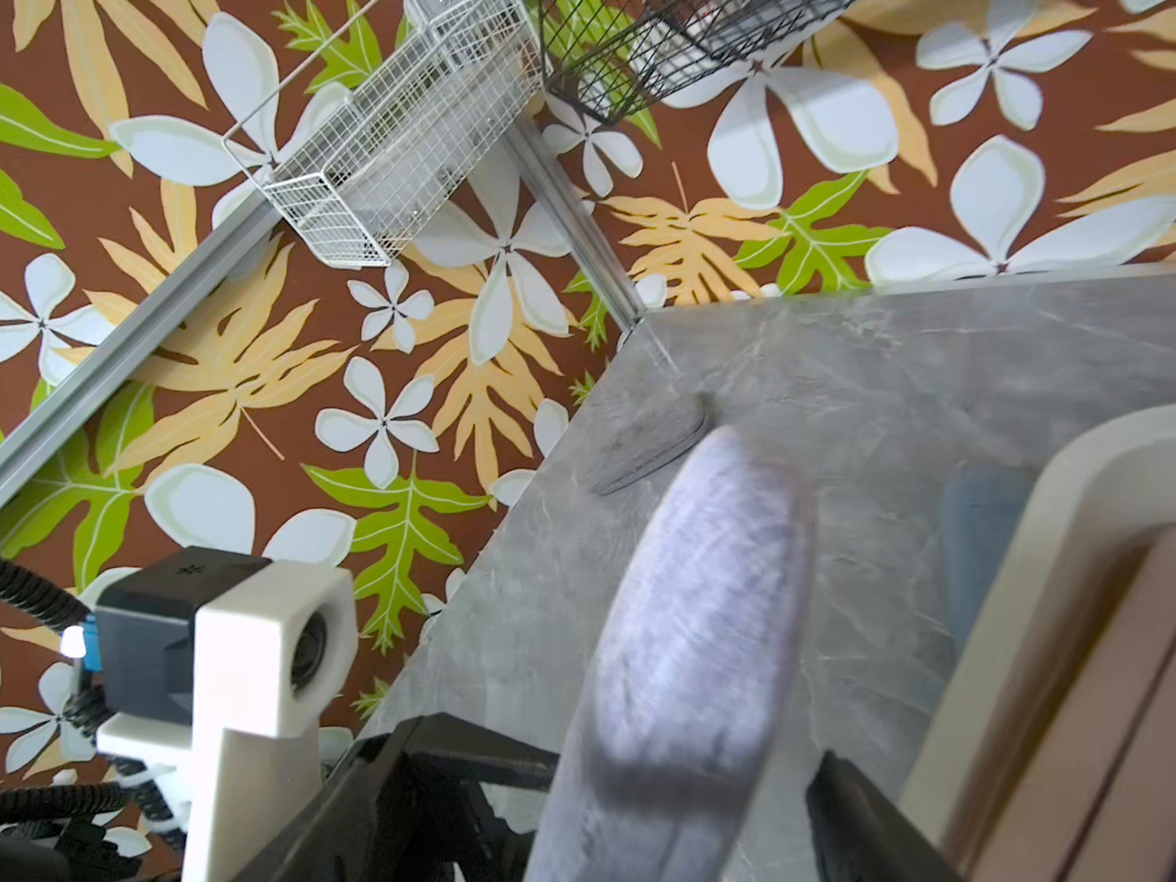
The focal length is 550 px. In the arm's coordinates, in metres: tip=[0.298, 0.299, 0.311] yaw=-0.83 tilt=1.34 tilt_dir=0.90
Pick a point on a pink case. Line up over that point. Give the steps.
Pink case: pixel (1117, 729)
Where the gripper would land: below the picture
Error right in the picture ≈ 0.099 m
Error up in the picture ≈ 0.038 m
Picture right, in the arm's axes = (cos(yaw), sin(yaw)) = (cos(-0.83), sin(-0.83)) = (0.675, -0.738)
Picture up, in the arm's axes = (-sin(yaw), cos(yaw)) = (0.738, 0.675)
Move = error right × picture right + error up × picture up = 0.099 × (0.675, -0.738) + 0.038 × (0.738, 0.675) = (0.095, -0.047) m
Target = tip + move = (0.298, 0.299) + (0.095, -0.047) = (0.393, 0.252) m
Distance to move = √(0.095² + (-0.047)²) = 0.106 m
Lined up before moving (within 0.02 m)? 0.106 ≥ 0.02, so no
